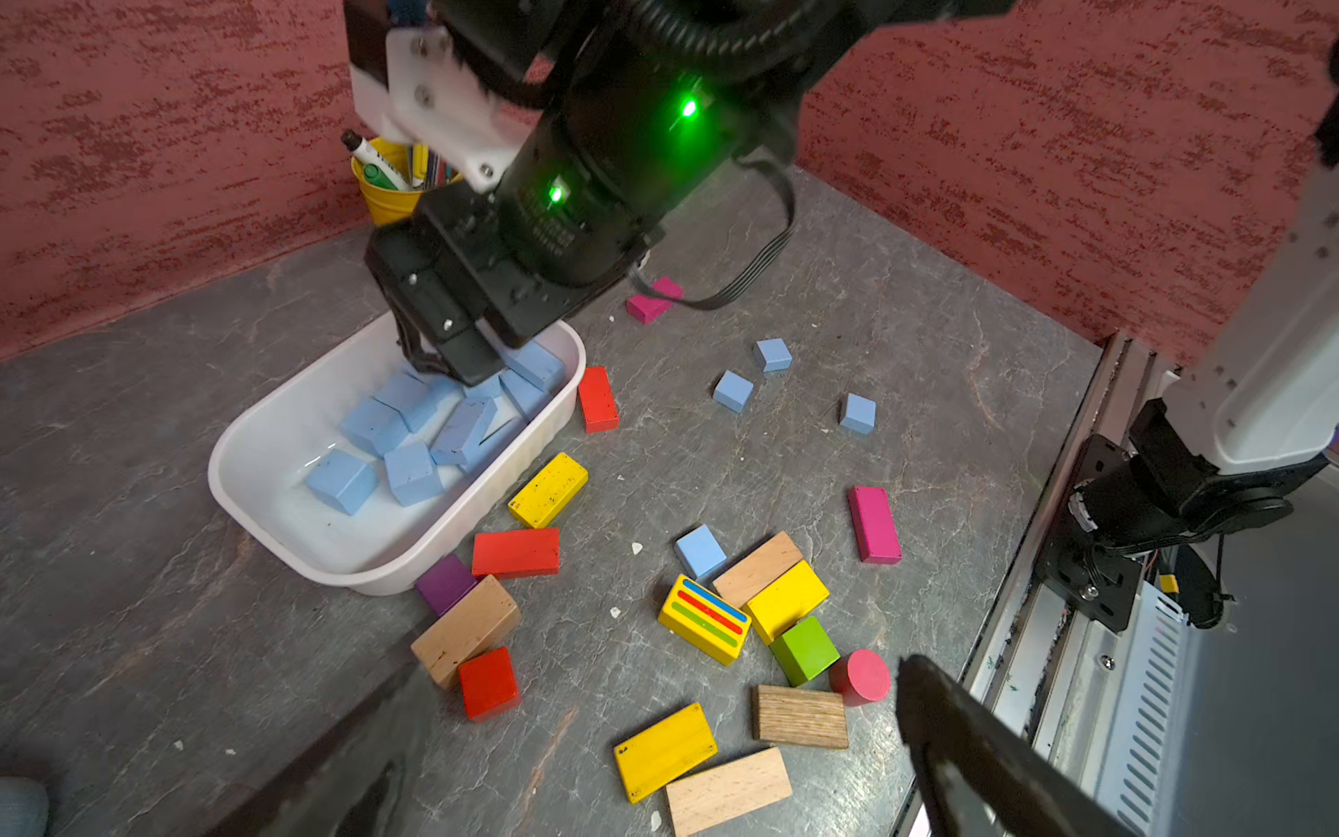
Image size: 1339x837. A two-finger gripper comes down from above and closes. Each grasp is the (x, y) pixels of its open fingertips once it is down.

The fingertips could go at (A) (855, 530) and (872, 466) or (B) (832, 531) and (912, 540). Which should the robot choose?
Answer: B

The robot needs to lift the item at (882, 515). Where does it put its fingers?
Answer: [[844, 485], [905, 571]]

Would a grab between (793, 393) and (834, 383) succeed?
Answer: No

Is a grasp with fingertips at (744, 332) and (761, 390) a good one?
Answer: No

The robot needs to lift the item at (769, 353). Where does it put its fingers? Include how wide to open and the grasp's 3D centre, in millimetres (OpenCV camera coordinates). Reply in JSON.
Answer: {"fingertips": [[770, 389], [773, 333]], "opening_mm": 76, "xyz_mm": [114, -53, 498]}

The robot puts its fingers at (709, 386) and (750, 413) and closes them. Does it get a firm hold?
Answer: Yes

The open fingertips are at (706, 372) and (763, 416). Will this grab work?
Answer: Yes

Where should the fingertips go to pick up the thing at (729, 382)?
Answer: [[708, 383], [755, 408]]

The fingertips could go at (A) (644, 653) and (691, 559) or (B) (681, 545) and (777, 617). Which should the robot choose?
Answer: A

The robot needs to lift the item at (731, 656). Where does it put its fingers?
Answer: [[646, 601], [753, 656]]

